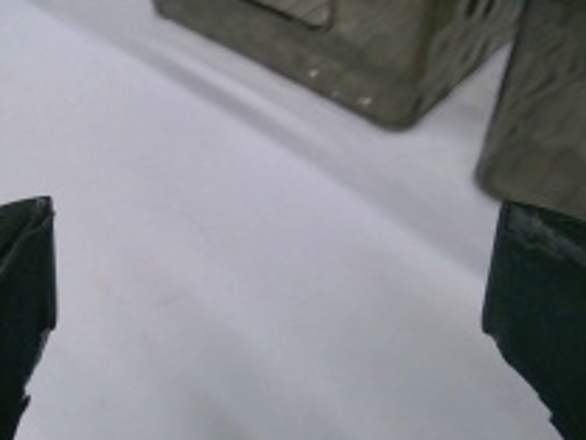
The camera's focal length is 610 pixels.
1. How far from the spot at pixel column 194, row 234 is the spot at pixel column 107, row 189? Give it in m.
Straight line: 0.041 m.
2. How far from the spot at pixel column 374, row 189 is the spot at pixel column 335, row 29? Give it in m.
Straight line: 0.060 m.
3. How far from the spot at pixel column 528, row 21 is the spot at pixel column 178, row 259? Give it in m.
Straight line: 0.123 m.
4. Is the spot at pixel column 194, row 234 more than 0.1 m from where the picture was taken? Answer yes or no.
yes
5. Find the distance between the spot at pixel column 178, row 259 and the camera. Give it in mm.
About 199 mm from the camera.
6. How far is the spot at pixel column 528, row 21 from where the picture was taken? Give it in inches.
Its depth is about 6.6 in.
